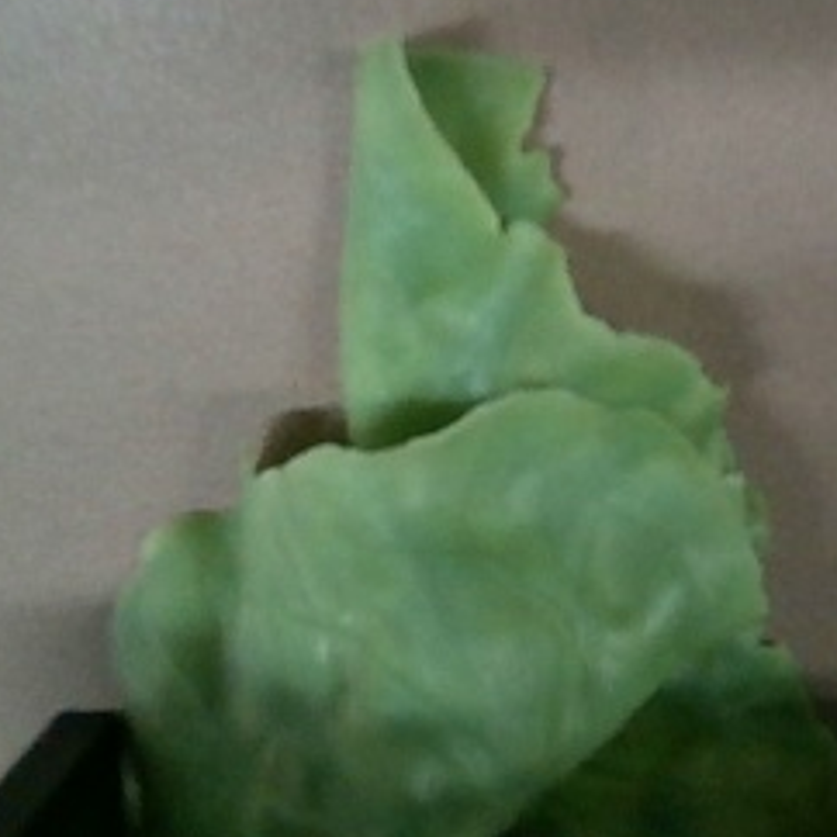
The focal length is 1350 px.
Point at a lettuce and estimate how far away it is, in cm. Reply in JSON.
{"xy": [485, 779], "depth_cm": 11.9}
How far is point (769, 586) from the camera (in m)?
0.142
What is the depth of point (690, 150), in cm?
12.9
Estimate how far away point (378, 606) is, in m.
0.119
